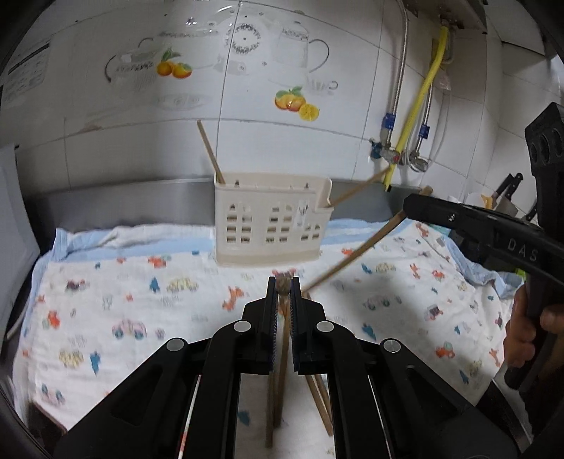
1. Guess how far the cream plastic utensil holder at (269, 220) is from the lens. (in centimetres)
About 32.3 centimetres
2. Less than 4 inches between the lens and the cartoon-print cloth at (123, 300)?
No
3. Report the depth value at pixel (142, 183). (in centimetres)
About 32.1 centimetres
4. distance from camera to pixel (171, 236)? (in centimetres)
About 36.5 centimetres
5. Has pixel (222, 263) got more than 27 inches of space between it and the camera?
No
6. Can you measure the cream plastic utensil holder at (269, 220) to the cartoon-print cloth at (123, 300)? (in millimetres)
About 256 millimetres
